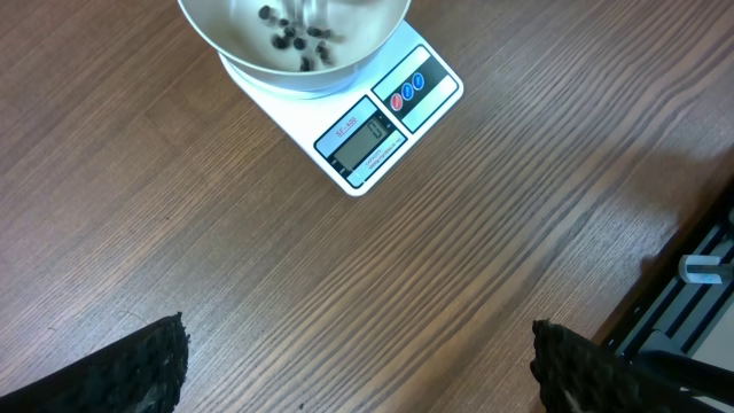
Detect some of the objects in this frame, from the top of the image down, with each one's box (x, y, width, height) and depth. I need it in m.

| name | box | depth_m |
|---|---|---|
| white bowl | [179, 0, 232, 92] | 0.303 |
| white digital kitchen scale | [222, 21, 241, 175] | 0.328 |

